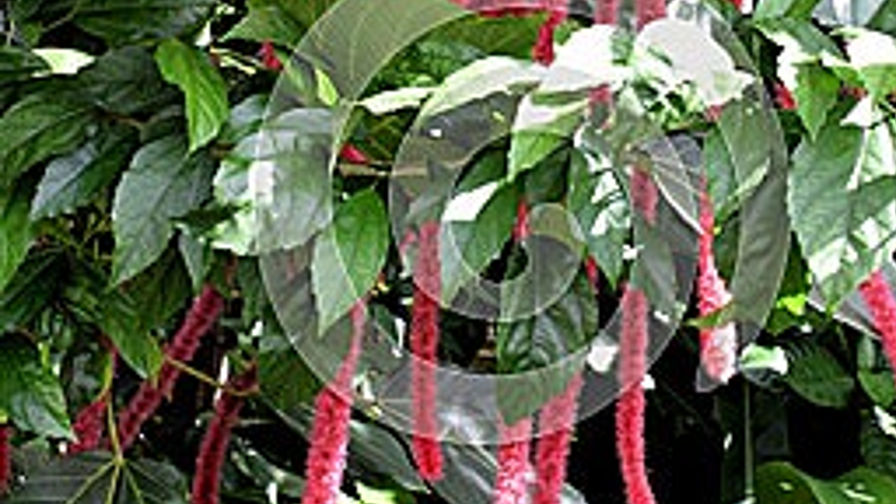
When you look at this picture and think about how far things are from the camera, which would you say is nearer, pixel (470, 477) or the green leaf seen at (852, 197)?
green leaf seen at (852, 197)
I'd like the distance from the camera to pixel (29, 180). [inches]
63.9
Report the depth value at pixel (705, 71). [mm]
1431
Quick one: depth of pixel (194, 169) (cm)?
154.5
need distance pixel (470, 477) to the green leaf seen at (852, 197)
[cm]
55.4
